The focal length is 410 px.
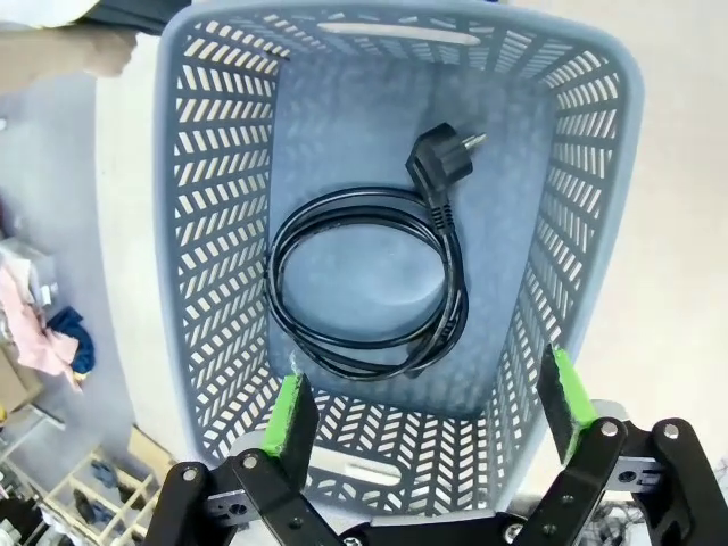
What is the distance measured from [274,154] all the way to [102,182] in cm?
158.9

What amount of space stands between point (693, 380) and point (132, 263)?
6.010 ft

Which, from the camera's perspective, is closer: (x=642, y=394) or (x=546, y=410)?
(x=546, y=410)

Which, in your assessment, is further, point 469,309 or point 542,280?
point 469,309

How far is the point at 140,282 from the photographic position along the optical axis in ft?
5.235

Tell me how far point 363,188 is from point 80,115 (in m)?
1.759

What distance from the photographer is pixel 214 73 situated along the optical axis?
21.0 centimetres

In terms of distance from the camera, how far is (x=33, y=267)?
1601mm

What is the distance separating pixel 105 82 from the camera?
129.0cm

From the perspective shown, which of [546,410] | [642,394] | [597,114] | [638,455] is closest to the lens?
[638,455]

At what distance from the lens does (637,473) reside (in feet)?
0.270

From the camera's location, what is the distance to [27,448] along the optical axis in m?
2.933

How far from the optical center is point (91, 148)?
1.417 m

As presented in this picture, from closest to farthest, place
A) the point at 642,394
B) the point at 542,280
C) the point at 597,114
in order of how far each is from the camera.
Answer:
the point at 597,114 → the point at 542,280 → the point at 642,394

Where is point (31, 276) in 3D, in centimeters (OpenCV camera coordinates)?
(-167.4, -1.4, 158.9)

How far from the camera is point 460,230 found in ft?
0.954

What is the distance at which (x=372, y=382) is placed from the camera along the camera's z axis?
35.8 cm

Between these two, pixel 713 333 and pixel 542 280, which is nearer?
pixel 542 280

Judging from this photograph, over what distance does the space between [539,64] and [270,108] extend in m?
0.188

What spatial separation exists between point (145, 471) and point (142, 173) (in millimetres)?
1916

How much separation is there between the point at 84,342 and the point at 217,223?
2.149 meters

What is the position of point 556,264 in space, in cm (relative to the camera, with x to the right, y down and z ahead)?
(10.8, -0.9, 21.5)

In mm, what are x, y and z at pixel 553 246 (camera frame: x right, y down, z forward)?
(111, -20, 226)
